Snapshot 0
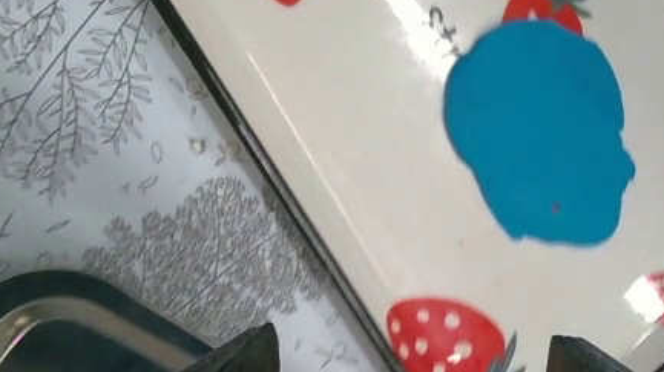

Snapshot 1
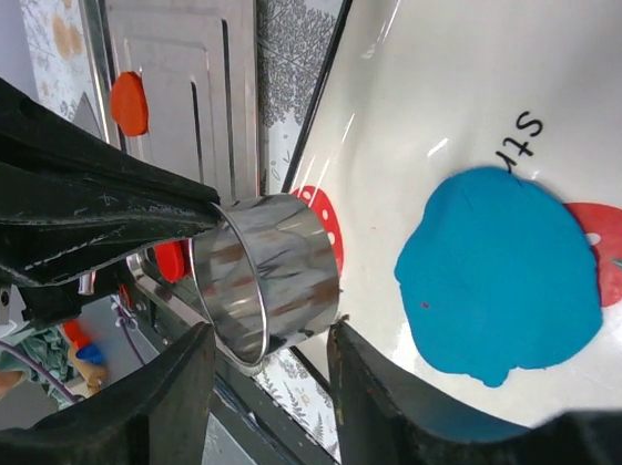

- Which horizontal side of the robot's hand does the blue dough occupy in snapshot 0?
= right
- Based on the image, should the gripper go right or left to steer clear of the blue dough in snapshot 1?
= left
